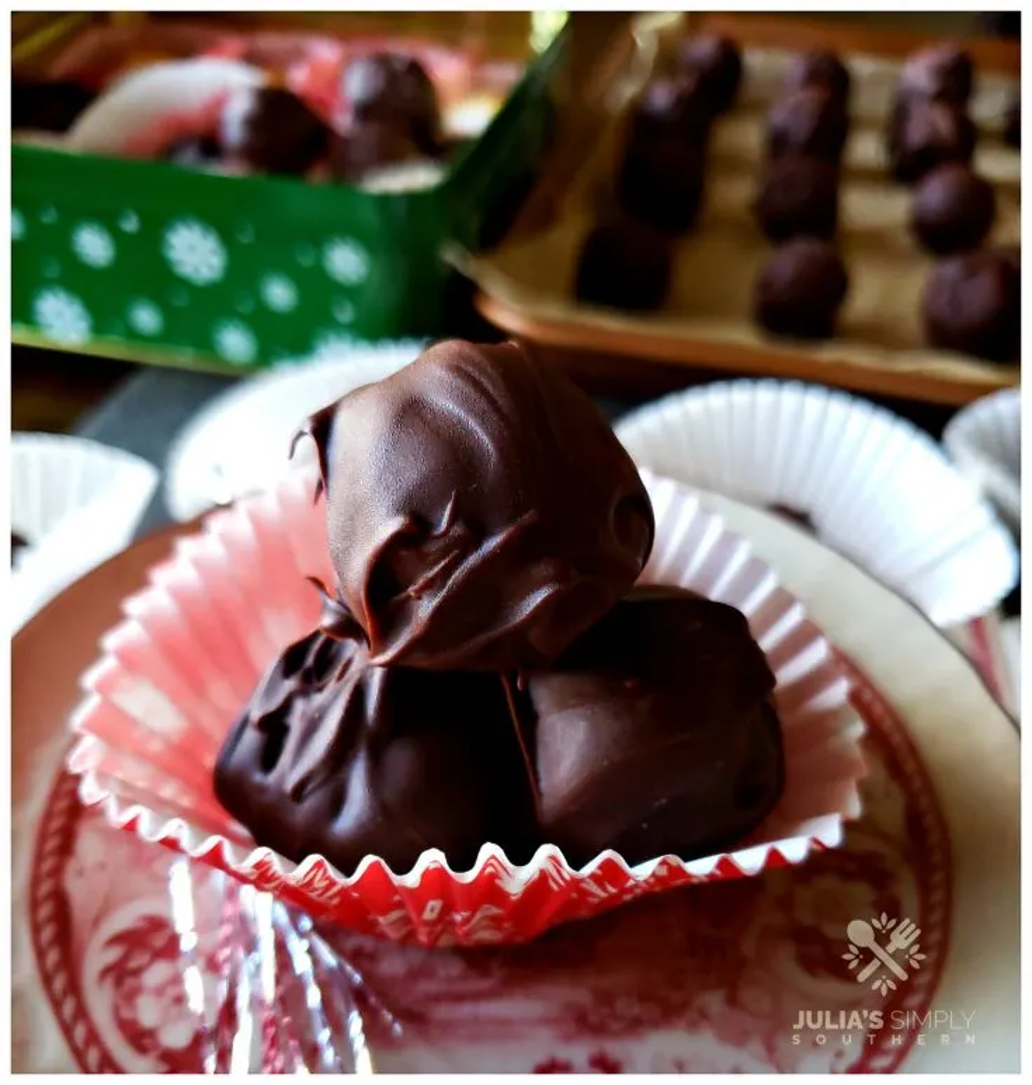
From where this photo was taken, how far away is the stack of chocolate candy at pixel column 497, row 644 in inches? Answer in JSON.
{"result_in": 5.8}

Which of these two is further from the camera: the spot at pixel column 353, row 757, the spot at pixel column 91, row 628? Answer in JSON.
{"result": "spot at pixel column 91, row 628"}

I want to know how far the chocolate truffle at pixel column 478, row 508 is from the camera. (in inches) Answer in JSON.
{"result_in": 5.7}

